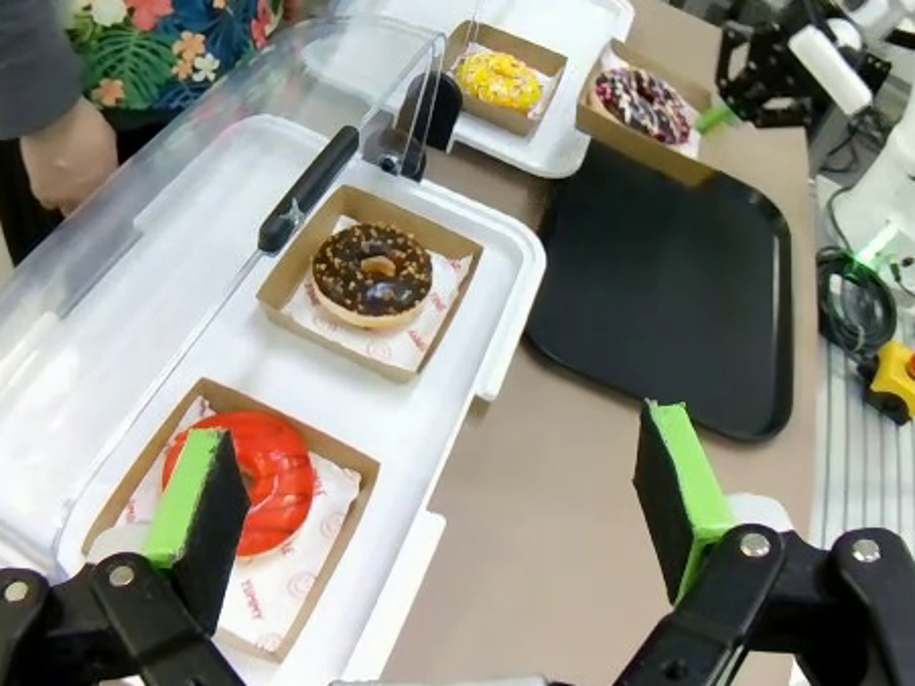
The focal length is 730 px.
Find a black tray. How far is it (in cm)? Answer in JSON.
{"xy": [666, 299], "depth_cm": 64.4}
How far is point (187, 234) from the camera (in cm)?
57.4
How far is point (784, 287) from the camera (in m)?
0.685
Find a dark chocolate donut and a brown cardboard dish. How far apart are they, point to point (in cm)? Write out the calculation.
Dark chocolate donut: pixel (372, 268), depth ≈ 56.1 cm
Brown cardboard dish: pixel (459, 248), depth ≈ 60.2 cm
Difference across the image ≈ 7.1 cm
Depth difference = 60.2 - 56.1 = 4.1 cm
Total distance = sqrt(difference across the image^2 + depth difference^2) = sqrt(7.1^2 + 4.1^2) = 8.2 cm
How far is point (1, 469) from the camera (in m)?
0.403
